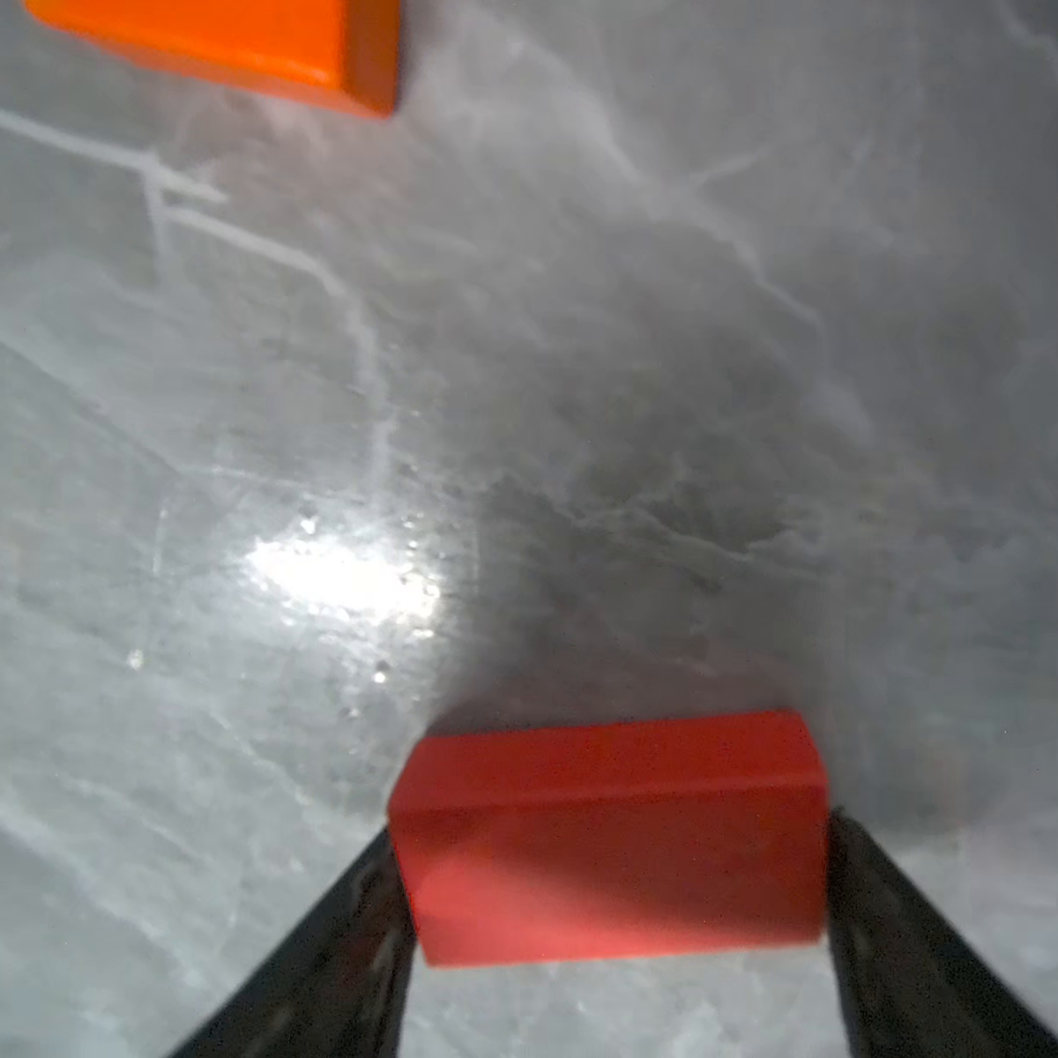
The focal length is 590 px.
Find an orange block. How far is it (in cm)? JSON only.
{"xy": [620, 839], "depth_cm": 8.2}
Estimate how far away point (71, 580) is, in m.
0.088
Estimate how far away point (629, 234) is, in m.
0.072
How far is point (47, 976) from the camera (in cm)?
11.4
